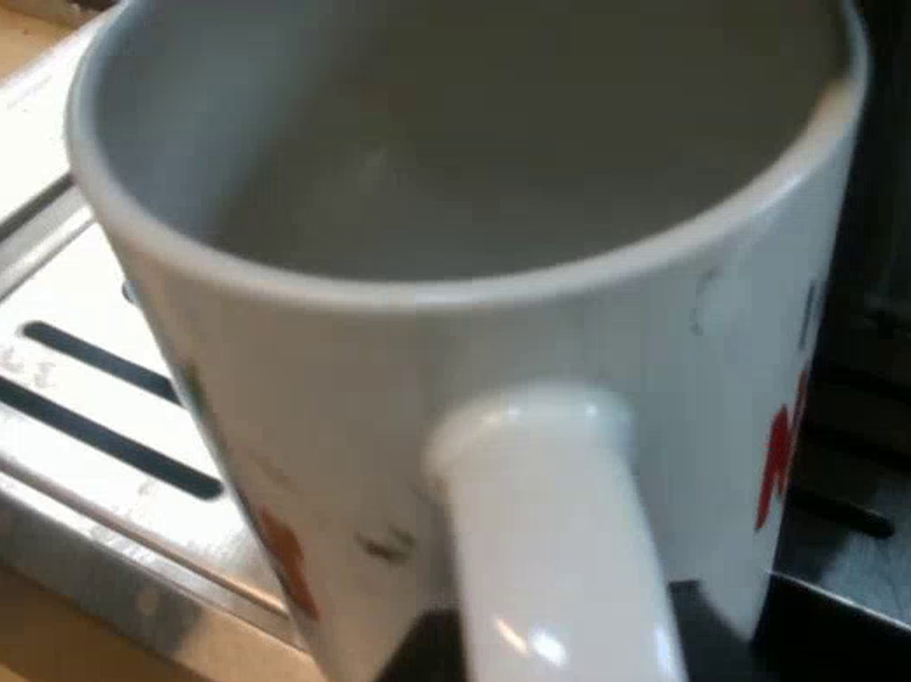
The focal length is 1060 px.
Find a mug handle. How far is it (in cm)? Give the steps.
Location: (563, 595)
Edge pixels: (464, 640), (670, 601)
Apparent size = √((670 − 464)² + (640 − 601)²) = 210 px
Real size ≈ 1.7 cm
Depth = focal length × real size ÷ apparent size = 1060 × 1.7 ÷ 210 = 8.6 cm
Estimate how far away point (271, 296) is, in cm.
9.5
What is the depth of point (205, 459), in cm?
20.9
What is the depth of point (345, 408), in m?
0.10
